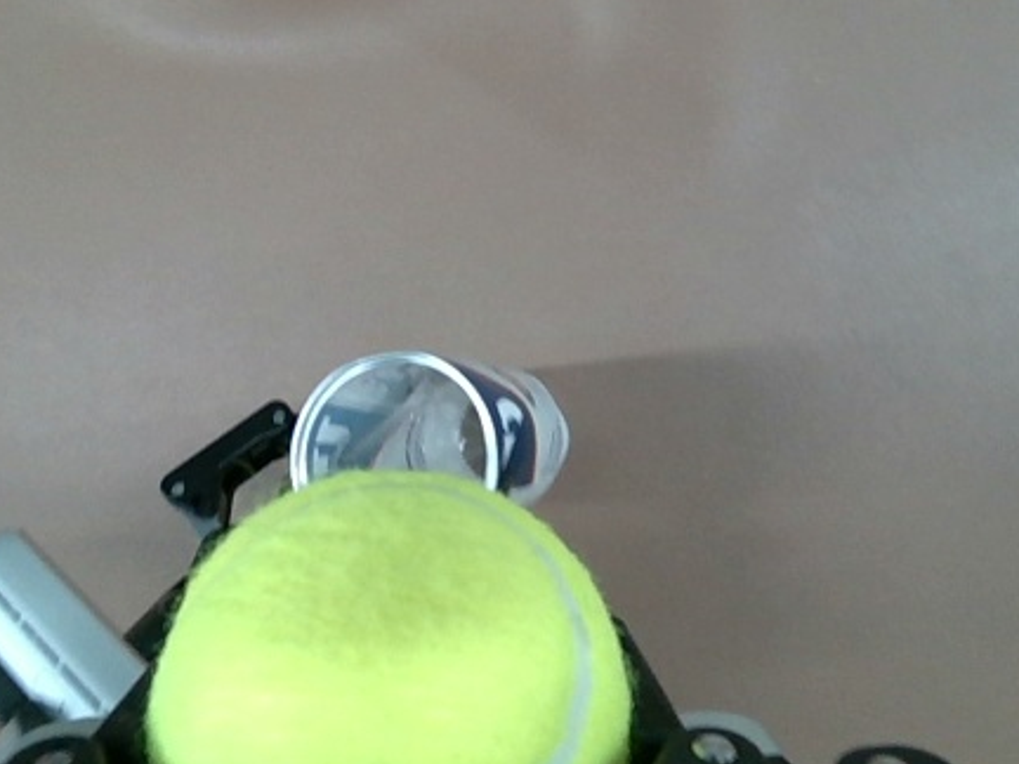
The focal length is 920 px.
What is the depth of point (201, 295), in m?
0.553
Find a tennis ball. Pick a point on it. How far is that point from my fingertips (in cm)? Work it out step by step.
Where the fingertips would meet: pixel (405, 654), depth ≈ 16.4 cm
Tennis ball: pixel (390, 706), depth ≈ 10.9 cm
Ahead = object depth − fingertip depth = 10.9 − 16.4 = -5.5 cm
Right of the fingertips ≈ 0.2 cm
Down from the fingertips ≈ -1.4 cm
Straight-line distance = √(ahead² + right² + down²) = √((-5.5)² + 0.2² + (-1.4)²) = 5.7 cm
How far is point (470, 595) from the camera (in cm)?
11.9
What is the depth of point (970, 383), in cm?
46.3
